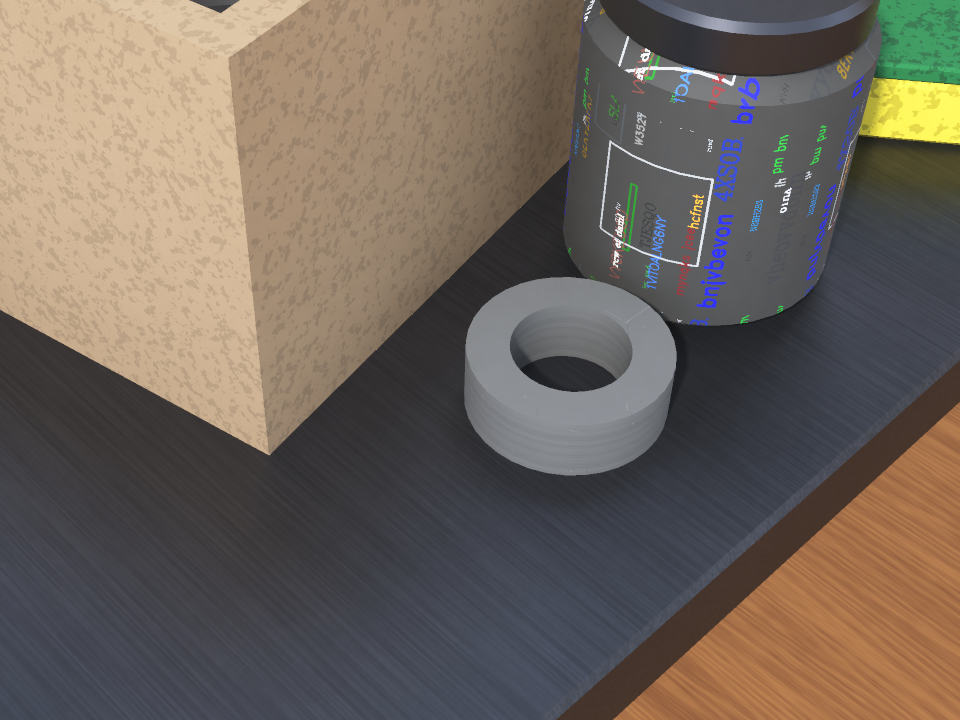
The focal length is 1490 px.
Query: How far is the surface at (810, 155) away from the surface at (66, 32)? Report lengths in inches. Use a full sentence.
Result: The distance from the surface at (810, 155) to the surface at (66, 32) is 7.2 inches.
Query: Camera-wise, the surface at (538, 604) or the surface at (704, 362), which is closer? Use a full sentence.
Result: The surface at (538, 604) and the surface at (704, 362) differ in depth, and the closer of them is the surface at (538, 604).
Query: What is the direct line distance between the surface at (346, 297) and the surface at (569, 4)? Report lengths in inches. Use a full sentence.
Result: In the real scene, the surface at (346, 297) and the surface at (569, 4) are separated by 4.5 inches, point to point.
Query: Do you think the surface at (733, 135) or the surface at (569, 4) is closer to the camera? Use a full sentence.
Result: Of the two, the surface at (733, 135) and the surface at (569, 4), the one nearest the camera is the surface at (733, 135).
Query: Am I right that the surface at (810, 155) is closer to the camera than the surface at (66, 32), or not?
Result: no
